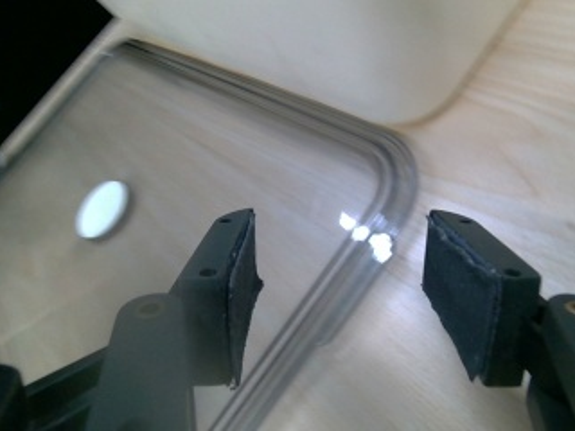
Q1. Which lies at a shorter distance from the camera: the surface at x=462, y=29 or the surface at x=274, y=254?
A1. Between the surface at x=462, y=29 and the surface at x=274, y=254, the one more in the foreground is the surface at x=462, y=29.

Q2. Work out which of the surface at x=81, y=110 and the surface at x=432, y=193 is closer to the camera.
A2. Comparing the surface at x=81, y=110 and the surface at x=432, y=193, the smaller distance from the camera belongs to the surface at x=432, y=193.

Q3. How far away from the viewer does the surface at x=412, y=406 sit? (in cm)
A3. The camera is separated from the surface at x=412, y=406 by 11.3 centimeters.

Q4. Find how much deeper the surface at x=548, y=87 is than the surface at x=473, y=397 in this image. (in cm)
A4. The depth gap between the surface at x=473, y=397 and the farther surface at x=548, y=87 is 2.7 centimeters.

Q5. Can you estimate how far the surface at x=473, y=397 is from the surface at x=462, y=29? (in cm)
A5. The surface at x=473, y=397 lies at a distance from the surface at x=462, y=29 of about 11.5 centimeters.

